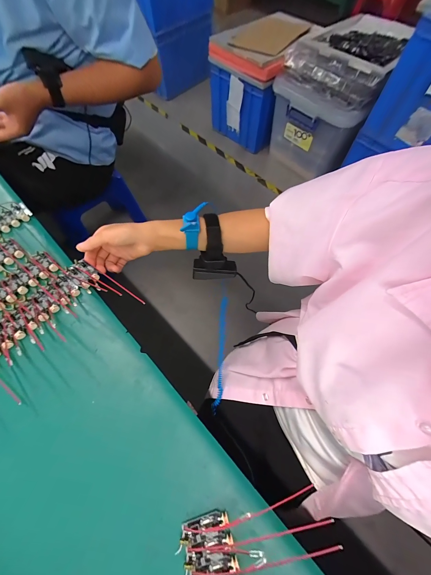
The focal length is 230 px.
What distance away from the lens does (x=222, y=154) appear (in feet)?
5.079

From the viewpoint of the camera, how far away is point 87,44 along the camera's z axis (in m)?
0.479

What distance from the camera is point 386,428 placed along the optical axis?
0.201 m

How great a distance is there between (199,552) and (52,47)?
2.812 feet

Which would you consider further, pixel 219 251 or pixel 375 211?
pixel 219 251

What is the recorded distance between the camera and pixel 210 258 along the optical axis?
360 millimetres

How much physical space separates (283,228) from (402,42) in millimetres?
1683

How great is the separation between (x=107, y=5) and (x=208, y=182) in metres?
1.092

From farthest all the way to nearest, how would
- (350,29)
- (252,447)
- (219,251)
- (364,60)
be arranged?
1. (350,29)
2. (364,60)
3. (252,447)
4. (219,251)

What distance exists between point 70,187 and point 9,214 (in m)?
0.412

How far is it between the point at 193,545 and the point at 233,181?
155.1 centimetres

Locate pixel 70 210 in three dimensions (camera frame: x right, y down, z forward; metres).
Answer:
(-0.486, -0.258, 0.783)

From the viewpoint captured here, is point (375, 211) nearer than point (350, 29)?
Yes

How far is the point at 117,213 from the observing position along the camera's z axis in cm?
122.2

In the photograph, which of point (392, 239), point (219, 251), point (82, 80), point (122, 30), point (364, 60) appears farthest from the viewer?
point (364, 60)

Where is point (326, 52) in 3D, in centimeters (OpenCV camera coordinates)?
(52.0, -110.2, 109.8)

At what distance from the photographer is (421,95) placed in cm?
93.8

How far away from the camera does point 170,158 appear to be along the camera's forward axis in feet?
4.744

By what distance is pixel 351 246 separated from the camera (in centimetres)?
20.9

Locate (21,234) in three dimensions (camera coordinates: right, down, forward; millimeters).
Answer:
(-304, -83, 365)

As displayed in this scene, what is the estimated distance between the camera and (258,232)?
35.0 centimetres

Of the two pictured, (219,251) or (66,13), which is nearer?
(219,251)

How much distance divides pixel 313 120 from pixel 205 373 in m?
1.333
